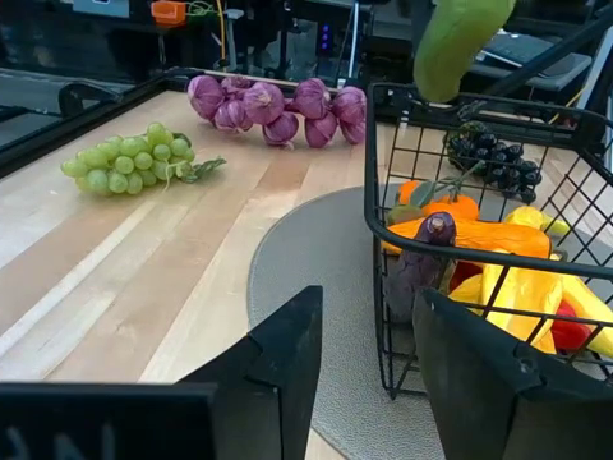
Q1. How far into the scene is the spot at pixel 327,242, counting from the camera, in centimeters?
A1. It's 39.5cm away.

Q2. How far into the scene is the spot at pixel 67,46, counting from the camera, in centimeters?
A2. It's 271.7cm away.

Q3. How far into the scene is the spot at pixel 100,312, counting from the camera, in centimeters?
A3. It's 30.6cm away.

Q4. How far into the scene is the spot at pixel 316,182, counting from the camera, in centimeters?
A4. It's 49.8cm away.

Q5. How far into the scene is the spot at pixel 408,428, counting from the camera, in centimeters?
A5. It's 23.9cm away.

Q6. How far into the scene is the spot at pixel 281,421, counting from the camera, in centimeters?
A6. It's 6.1cm away.

